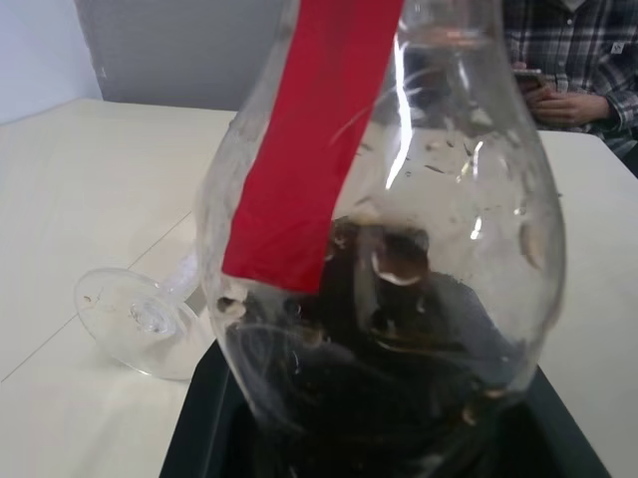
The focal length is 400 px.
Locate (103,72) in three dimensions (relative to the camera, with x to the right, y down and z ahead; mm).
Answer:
(-429, -330, 746)

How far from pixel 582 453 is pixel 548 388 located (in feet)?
0.041

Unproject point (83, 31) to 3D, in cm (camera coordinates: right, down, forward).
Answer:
(-45.5, -39.9, 72.3)

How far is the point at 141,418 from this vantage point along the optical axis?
0.661 feet

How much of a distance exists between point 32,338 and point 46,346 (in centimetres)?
1.4

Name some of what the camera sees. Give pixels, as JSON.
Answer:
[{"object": "wine glass", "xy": [135, 317]}, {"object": "bottle", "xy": [399, 250]}, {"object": "dark brown drink", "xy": [399, 340]}, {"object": "plaid shirt", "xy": [568, 60]}]

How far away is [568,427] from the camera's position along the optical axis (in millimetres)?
62

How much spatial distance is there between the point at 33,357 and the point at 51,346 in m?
0.011

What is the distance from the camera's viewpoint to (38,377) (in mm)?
221

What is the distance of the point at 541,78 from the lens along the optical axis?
87.8cm

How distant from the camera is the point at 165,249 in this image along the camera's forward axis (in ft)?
1.080

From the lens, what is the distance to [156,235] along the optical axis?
34.6 cm

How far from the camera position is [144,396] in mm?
212

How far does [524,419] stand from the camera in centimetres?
6.4
